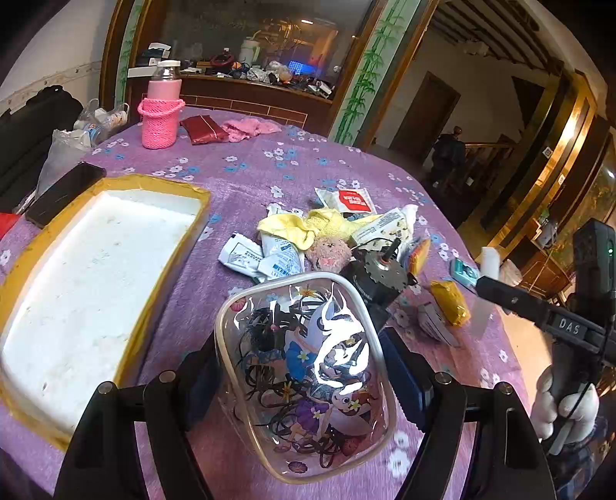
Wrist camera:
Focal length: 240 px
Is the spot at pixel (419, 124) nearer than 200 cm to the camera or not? No.
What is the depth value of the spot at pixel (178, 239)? About 24 cm from the camera.
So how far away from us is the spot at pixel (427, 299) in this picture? Around 31 cm.
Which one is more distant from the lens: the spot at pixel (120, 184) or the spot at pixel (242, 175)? My answer is the spot at pixel (242, 175).
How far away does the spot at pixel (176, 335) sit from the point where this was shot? The depth is 17 cm.
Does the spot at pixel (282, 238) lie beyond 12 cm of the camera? Yes.
